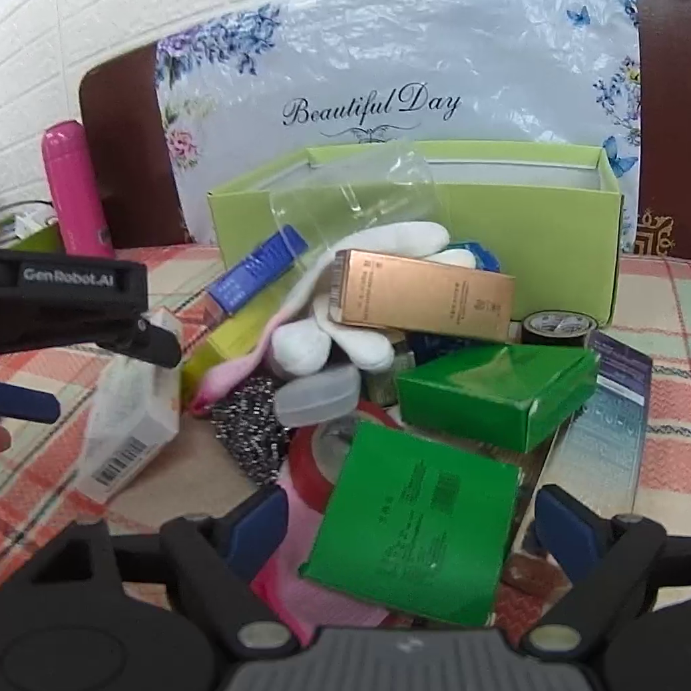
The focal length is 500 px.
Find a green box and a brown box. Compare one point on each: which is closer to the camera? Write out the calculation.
Green box: at (505, 396), depth ≈ 16.9 cm
Brown box: at (409, 294), depth ≈ 20.2 cm
Depths: 16.9 < 20.2
Closer to the camera: green box
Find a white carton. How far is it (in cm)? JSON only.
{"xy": [135, 411], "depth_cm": 20.5}
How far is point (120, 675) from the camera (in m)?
0.043
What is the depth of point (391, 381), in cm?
21.0
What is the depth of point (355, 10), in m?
0.349
